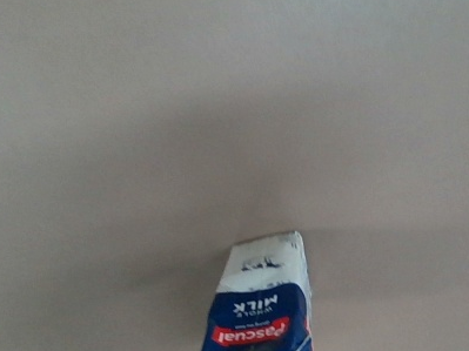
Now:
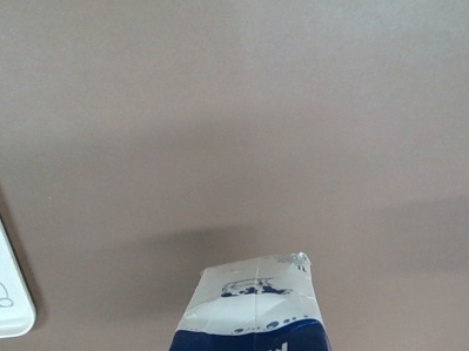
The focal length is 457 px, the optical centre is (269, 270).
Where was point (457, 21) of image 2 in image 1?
[266, 63]
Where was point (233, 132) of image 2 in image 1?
[71, 197]
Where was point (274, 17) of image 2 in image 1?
[81, 83]
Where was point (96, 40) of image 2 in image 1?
out of view
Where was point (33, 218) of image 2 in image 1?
out of view
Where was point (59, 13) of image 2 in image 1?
out of view
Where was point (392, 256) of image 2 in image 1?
hidden
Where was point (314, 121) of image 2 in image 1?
[148, 178]
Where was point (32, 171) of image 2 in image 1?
out of view
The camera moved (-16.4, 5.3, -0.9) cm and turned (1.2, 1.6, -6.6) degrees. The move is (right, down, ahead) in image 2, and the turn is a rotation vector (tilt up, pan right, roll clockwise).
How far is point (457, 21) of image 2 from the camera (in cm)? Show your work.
Same point in image 1: (266, 63)
Lens distortion: small
With the camera's turn undone = (266, 63) rotated by (-1.2, -1.6, 6.6) degrees = (276, 75)
Disparity in x = 276 − 457 = -181 px
Pixels from centre = 276 − 269 = 7 px
Depth = (focal length × move right − pixels from centre × move ahead) / disparity = (457 × (-16.4) − 7 × (-0.9)) / (-181) = (-7494.8 − (-6.3)) / (-181) = -7488.5 / (-181) = 41.4 cm
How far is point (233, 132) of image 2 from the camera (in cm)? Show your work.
Same point in image 1: (71, 197)
Lens distortion: small
With the camera's turn undone = (71, 197) rotated by (-1.2, -1.6, 6.6) degrees = (66, 183)
Disparity in x = 66 − 233 = -167 px
Pixels from centre = 66 − 269 = -203 px
Depth = (focal length × move right − pixels from centre × move ahead) / disparity = (457 × (-16.4) − (-203) × (-0.9)) / (-167) = (-7494.8 − 182.7) / (-167) = -7677.5 / (-167) = 46.0 cm
